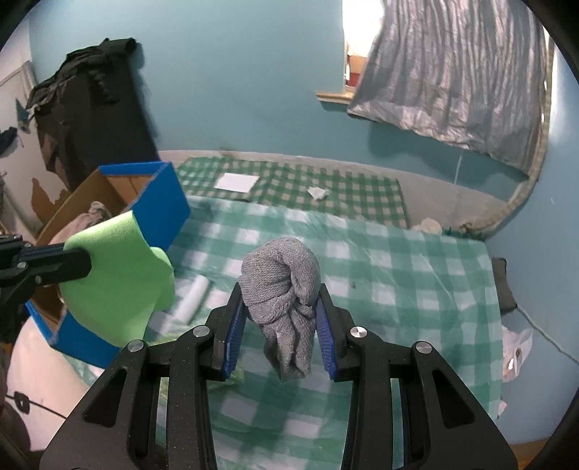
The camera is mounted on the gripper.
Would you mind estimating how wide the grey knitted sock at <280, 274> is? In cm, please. 3.0
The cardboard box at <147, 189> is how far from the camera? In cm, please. 26.1
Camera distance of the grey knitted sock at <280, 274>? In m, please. 0.101
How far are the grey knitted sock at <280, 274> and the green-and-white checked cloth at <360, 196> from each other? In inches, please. 34.5
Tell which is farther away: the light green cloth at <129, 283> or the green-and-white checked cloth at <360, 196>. green-and-white checked cloth
